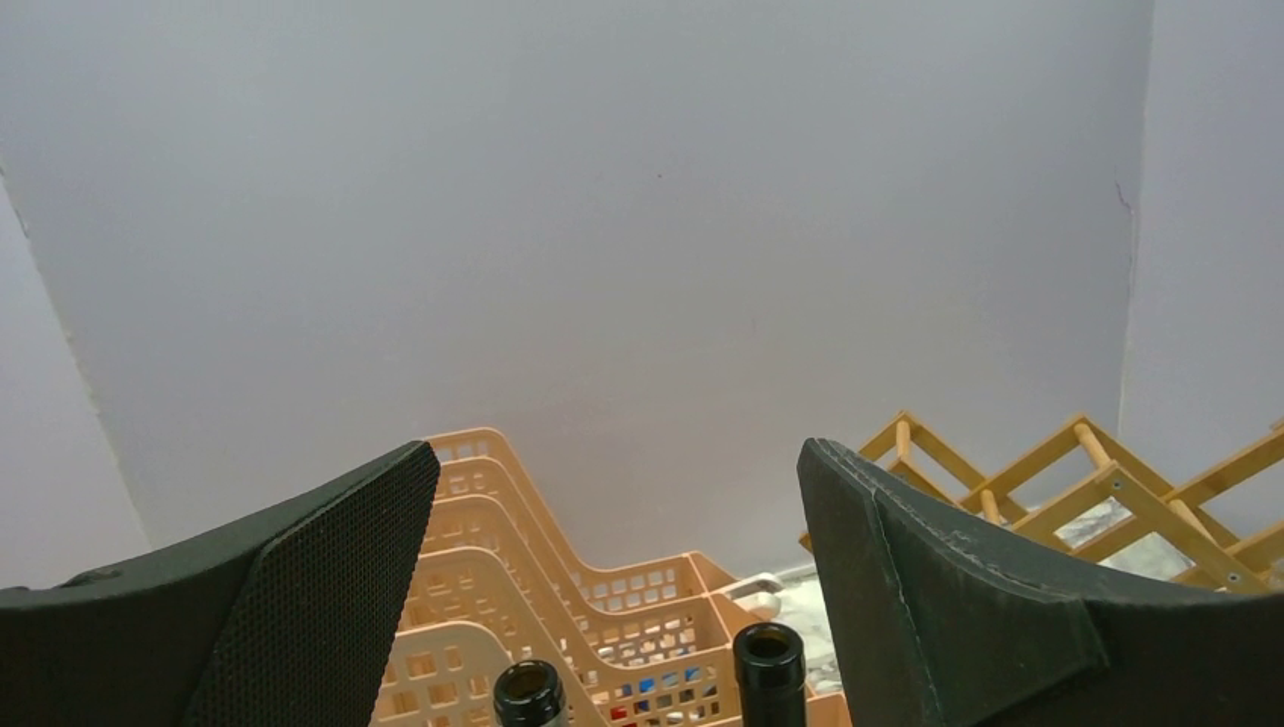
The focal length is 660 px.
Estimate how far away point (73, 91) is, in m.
0.541
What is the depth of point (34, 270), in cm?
56.1
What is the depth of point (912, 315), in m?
0.780
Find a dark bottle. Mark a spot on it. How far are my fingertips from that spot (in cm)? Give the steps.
Where the fingertips would meet: at (616, 455), depth ≈ 14.9 cm
Dark bottle: at (768, 642), depth ≈ 27.6 cm
Ahead = object depth − fingertip depth = 27.6 − 14.9 = 12.7 cm
Right of the fingertips ≈ 5.8 cm
Down from the fingertips ≈ 9.6 cm
Straight-line distance = √(ahead² + right² + down²) = √(12.7² + 5.8² + 9.6²) = 16.9 cm
